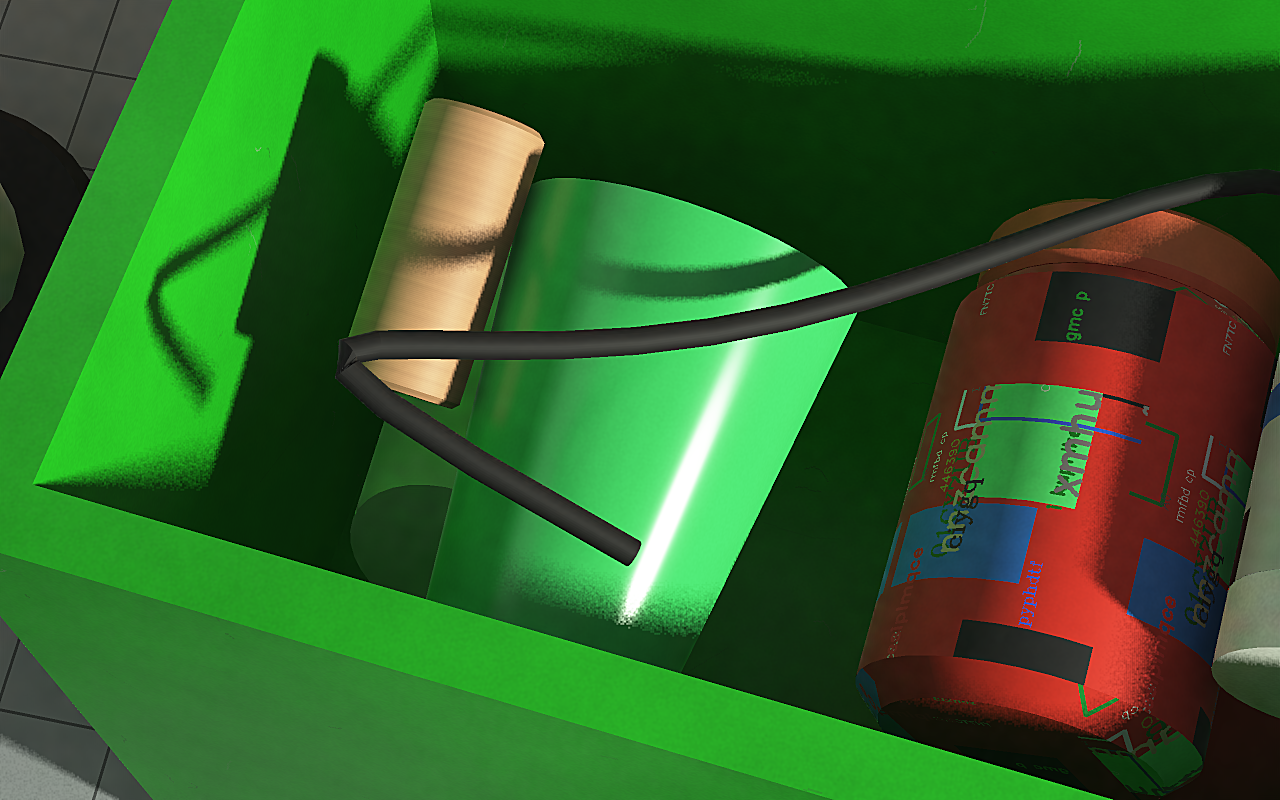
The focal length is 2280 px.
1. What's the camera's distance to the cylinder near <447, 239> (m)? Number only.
0.443
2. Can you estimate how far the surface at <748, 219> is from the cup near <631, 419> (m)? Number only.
0.178
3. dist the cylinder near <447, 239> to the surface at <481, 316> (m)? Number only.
0.018
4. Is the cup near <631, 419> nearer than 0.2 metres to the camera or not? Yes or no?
No.
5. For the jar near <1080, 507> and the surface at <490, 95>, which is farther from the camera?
surface at <490, 95>
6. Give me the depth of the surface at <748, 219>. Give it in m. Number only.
0.598
